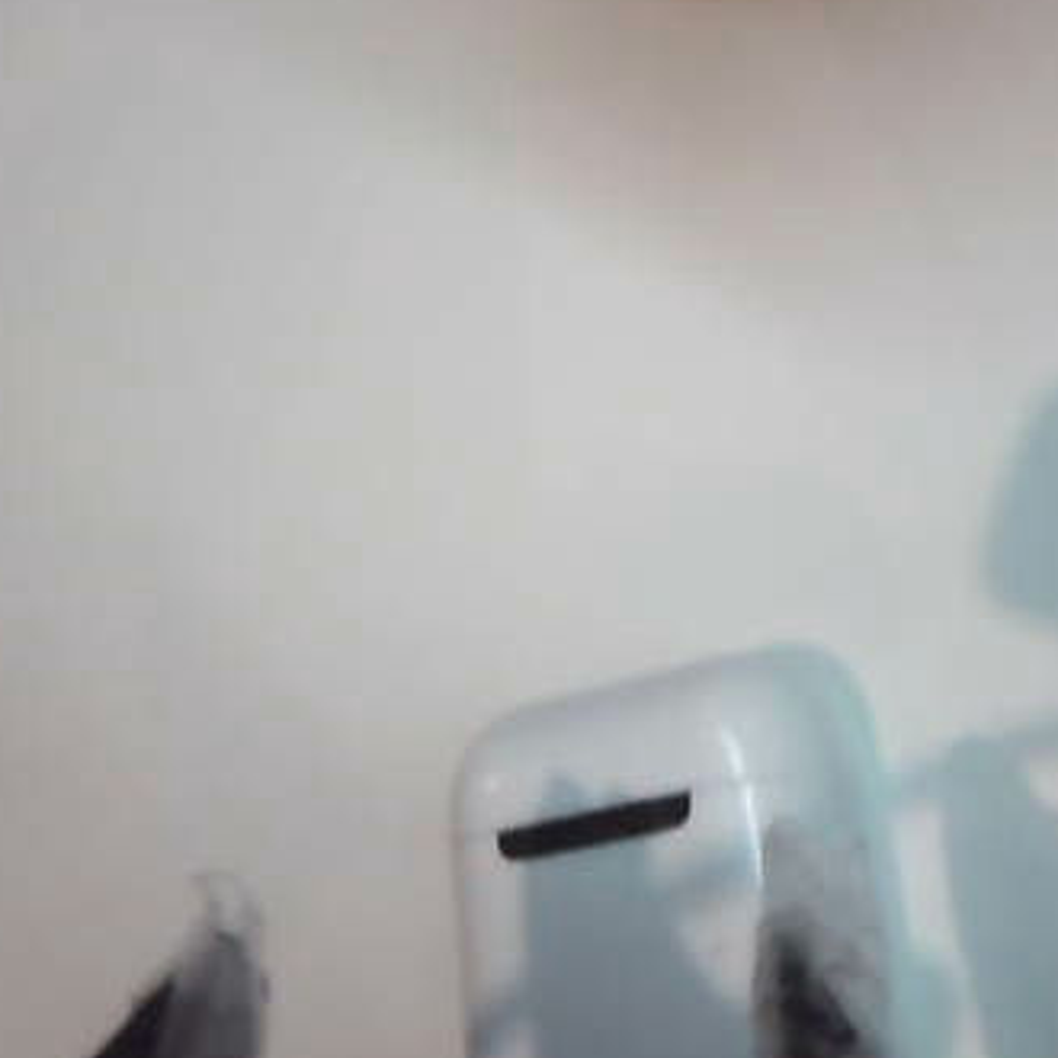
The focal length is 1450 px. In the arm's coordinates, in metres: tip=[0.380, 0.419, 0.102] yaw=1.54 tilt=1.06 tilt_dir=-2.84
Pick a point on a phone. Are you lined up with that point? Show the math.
Phone: pixel (639, 950)
Spot straight below the gripper: (764, 978)
Offset right in the image ~ -0.012 m
Offset up in the image ~ 0.002 m
Image right, in the arm's axes = (cos(yaw), sin(yaw)) = (cos(1.54), sin(1.54)) = (0.031, 1.000)
Image up, in the arm's axes = (-sin(yaw), cos(yaw)) = (-1.000, 0.031)
Move = offset right * image right + offset up * image up = -0.012 * (0.031, 1.000) + 0.002 * (-1.000, 0.031) = (-0.002, -0.012) m
Target = tip + move = (0.380, 0.419) + (-0.002, -0.012) = (0.378, 0.407) m
Distance to move = sqrt((-0.002)**2 + (-0.012)**2) = 0.012 m
Lined up (within 0.02 m)? 0.012 < 0.02, so yes
